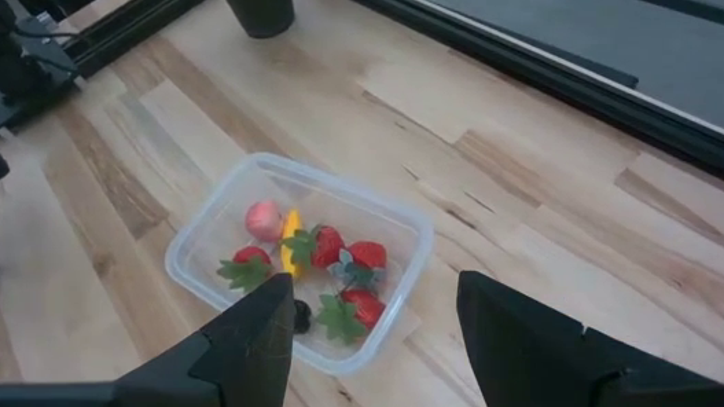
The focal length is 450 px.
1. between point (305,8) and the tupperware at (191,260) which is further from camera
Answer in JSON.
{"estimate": "point (305,8)"}
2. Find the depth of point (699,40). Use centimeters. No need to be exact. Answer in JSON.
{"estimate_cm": 163}
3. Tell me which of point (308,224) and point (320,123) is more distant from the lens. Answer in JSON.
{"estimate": "point (320,123)"}
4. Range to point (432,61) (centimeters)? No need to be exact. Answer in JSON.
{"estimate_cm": 46}
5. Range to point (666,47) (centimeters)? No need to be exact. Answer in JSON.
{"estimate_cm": 164}
